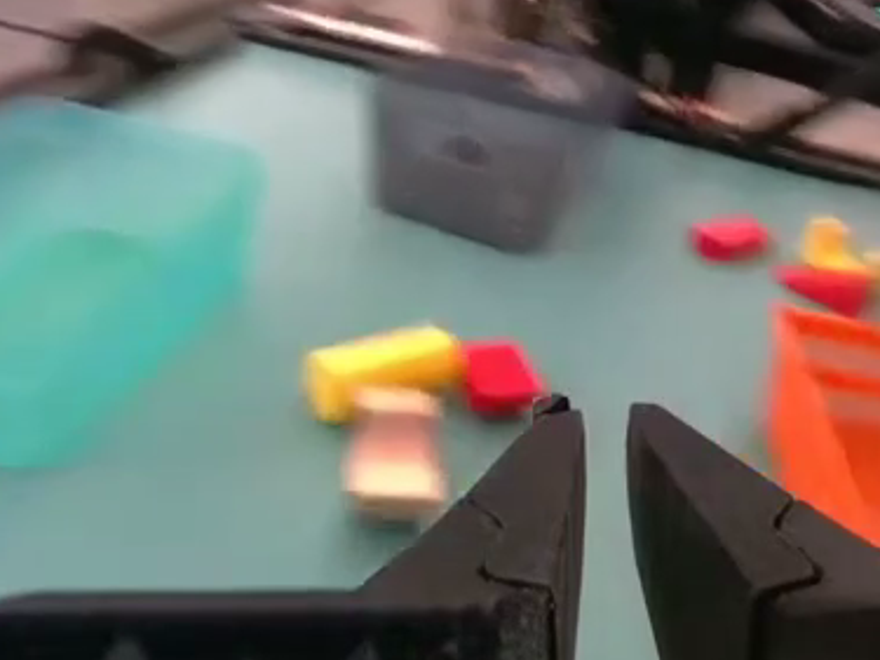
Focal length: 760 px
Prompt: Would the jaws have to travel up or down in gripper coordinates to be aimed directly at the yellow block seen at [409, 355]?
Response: down

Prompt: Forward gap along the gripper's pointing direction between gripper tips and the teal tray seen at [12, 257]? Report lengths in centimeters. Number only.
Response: 25.6

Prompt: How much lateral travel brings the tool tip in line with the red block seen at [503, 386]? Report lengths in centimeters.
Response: left 2.6

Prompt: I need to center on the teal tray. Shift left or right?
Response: left

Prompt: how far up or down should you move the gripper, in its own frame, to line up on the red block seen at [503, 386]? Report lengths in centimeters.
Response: down 8.7

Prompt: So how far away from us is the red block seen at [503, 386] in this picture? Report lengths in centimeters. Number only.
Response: 31.8

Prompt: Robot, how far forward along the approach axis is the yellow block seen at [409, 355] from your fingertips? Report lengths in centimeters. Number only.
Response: 19.5

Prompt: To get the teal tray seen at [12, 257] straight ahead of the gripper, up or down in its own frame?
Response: down

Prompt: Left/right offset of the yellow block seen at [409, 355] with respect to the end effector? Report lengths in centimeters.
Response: left 6.5

